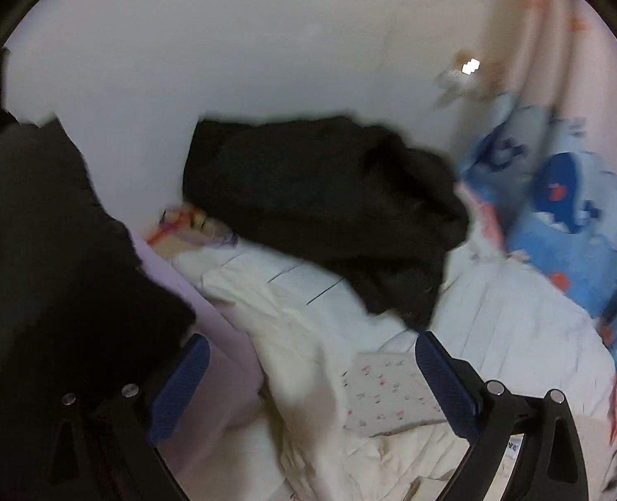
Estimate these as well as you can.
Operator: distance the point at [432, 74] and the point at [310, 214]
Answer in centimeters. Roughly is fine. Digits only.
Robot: 72
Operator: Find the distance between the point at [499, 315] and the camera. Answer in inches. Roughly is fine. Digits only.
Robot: 18
